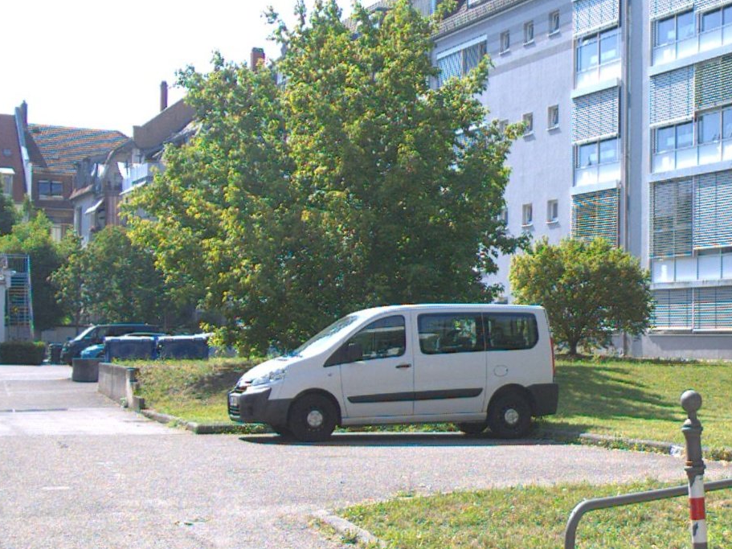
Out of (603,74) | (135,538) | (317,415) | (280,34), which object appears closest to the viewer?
(135,538)

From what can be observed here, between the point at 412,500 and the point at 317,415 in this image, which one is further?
the point at 317,415

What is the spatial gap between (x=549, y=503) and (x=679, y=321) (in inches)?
1122

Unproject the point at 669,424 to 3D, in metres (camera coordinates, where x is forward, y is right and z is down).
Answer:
(19.21, 4.57, 2.16)

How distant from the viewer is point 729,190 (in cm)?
3510

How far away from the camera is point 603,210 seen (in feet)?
135

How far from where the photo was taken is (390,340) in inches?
795

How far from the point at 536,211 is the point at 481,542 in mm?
37231

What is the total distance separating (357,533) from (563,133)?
35629 millimetres

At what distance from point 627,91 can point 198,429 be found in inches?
926

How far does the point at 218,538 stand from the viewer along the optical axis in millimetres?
9031

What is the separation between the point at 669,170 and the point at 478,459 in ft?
80.4

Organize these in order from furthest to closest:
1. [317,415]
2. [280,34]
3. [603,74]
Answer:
[603,74], [280,34], [317,415]

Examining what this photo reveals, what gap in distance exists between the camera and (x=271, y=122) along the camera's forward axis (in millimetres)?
32471

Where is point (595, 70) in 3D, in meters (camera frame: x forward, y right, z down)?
(41.86, 7.44, -6.34)

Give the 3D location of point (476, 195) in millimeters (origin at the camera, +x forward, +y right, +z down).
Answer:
(25809, 2179, -1499)

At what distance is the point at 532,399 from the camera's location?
19.4 m

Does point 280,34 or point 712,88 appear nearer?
point 280,34

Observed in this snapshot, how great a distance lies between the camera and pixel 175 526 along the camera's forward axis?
9672mm

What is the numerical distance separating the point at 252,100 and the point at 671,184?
14.5 meters

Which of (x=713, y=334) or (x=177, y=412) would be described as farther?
(x=713, y=334)

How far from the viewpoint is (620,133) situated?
4030 centimetres

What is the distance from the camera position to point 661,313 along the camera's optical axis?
124ft
